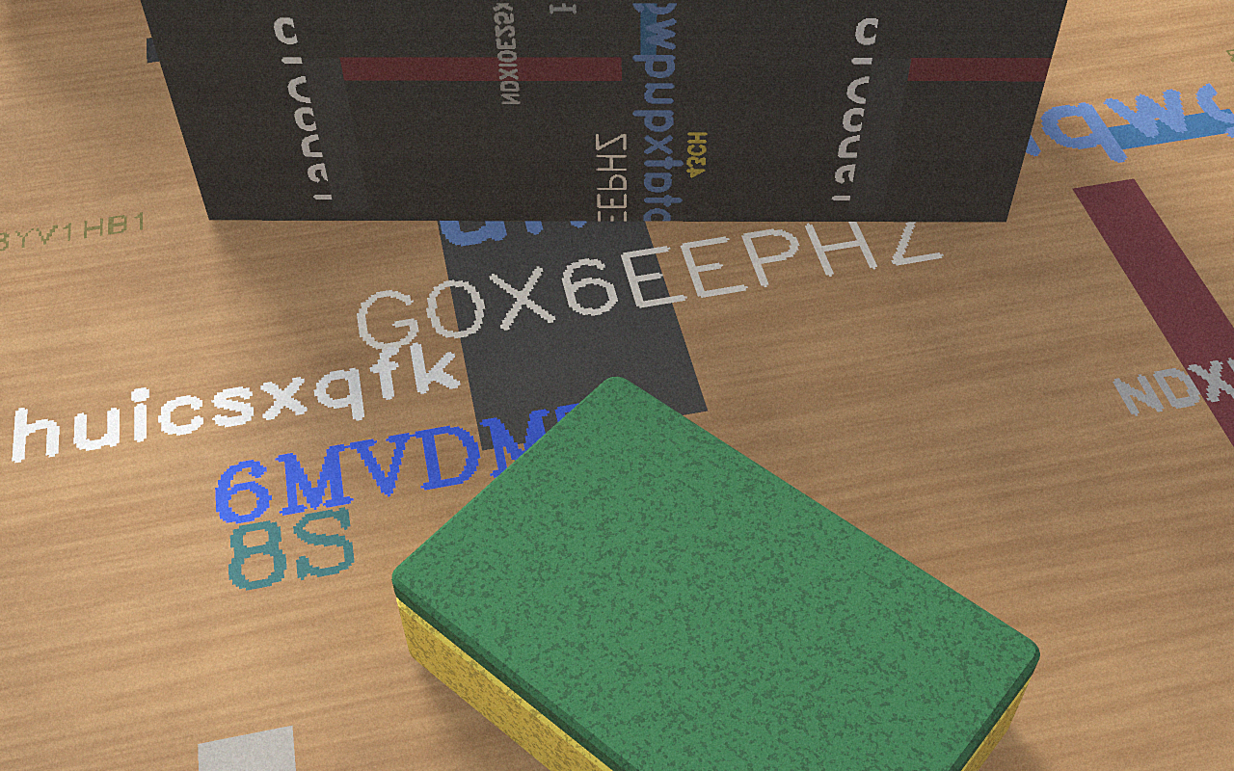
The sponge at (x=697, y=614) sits 9.5 inches from the camera.
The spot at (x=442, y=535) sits 9.9 inches from the camera.
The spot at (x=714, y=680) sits 9.2 inches from the camera.
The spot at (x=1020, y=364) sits 12.3 inches from the camera.
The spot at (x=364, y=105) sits 12.4 inches from the camera.
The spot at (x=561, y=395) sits 12.1 inches from the camera.
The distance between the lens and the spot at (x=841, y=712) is 9.0 inches.
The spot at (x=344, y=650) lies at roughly 10.6 inches from the camera.
